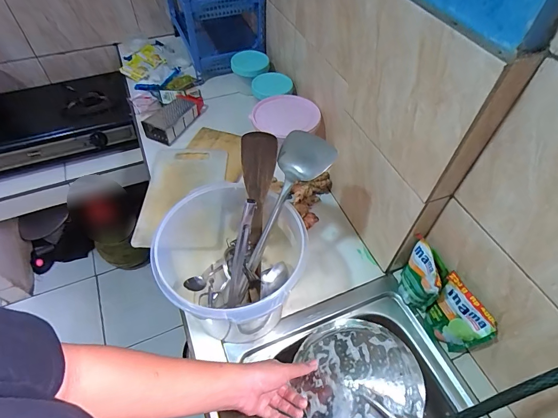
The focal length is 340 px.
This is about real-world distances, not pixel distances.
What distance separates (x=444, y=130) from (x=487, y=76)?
3.82 inches

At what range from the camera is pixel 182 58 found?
1305mm

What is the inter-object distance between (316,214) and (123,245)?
1069 mm

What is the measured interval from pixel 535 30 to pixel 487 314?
1.421ft

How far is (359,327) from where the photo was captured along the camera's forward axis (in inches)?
24.78

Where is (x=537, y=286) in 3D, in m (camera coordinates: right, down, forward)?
(0.374, 0.111, 0.487)

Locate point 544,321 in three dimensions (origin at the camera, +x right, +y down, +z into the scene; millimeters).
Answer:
(387, 164, 491)

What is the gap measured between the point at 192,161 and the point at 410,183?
24.35 inches

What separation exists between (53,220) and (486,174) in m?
1.797

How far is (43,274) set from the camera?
64.36 inches

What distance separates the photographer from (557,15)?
1.193 ft

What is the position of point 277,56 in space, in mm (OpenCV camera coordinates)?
(-5, -559, 1232)

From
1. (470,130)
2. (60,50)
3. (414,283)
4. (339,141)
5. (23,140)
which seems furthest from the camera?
(60,50)

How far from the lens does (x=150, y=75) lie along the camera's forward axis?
3.907 ft

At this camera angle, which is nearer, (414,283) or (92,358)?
(92,358)

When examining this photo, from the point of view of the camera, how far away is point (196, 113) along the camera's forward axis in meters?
1.111

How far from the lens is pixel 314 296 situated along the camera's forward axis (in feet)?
2.410

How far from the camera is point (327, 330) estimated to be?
0.647 metres

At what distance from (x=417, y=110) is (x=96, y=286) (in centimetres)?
166.7

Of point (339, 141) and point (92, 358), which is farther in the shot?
point (339, 141)

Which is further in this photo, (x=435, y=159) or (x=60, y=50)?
(x=60, y=50)

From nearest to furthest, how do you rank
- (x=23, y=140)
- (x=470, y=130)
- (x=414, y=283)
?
(x=470, y=130)
(x=414, y=283)
(x=23, y=140)

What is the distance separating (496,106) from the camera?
43.6 centimetres
